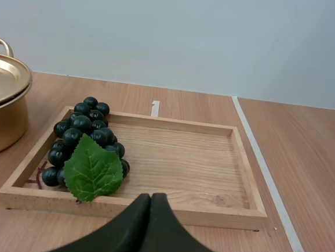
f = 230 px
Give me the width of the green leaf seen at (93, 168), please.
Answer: 54mm
